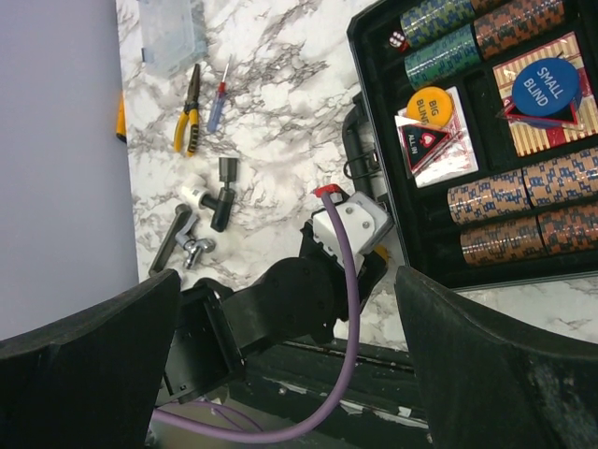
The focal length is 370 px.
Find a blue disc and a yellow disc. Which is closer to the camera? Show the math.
Blue disc: pixel (547, 86), depth ≈ 31.0 cm
Yellow disc: pixel (431, 105), depth ≈ 38.4 cm
Compare the depths: 31.0 < 38.4
Answer: blue disc
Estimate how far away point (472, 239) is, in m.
0.36
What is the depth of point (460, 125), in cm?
37.3
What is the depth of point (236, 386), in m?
0.66
